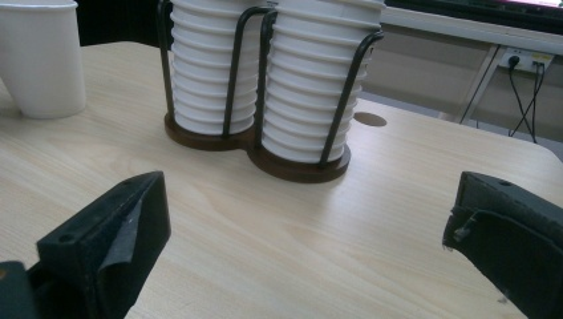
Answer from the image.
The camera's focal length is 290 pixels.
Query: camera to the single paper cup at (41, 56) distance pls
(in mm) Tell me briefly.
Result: Approximately 271 mm.
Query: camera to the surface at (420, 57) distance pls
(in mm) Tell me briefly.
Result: Approximately 1439 mm.
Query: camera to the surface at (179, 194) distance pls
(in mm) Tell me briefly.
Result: Approximately 227 mm.
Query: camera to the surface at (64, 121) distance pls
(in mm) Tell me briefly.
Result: Approximately 301 mm.
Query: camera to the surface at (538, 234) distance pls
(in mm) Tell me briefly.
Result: Approximately 63 mm.
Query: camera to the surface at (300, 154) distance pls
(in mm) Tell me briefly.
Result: Approximately 255 mm.
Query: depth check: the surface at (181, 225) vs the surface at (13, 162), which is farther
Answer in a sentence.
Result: The surface at (13, 162) is deeper.
